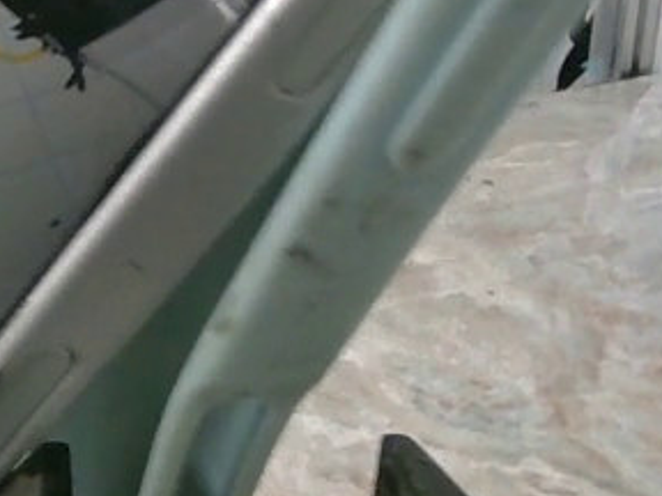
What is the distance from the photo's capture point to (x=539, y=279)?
0.59 metres

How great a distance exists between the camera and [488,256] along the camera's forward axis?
0.62 metres

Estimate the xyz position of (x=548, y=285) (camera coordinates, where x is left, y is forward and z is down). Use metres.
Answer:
(-0.133, 0.590, 0.022)

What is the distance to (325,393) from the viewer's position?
0.52 meters

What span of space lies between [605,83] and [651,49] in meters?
0.08

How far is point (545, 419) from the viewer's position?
0.50m

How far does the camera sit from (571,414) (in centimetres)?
50.2

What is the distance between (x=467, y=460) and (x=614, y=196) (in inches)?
10.66

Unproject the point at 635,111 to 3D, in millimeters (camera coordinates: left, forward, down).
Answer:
(-247, 768, -114)

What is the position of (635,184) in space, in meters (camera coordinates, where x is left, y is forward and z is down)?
(-0.215, 0.677, -0.047)

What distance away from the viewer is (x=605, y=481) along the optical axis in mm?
468

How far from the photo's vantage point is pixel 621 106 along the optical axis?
0.77 metres

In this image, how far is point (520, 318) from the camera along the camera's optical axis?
1.857 ft

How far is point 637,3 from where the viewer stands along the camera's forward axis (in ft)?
2.71
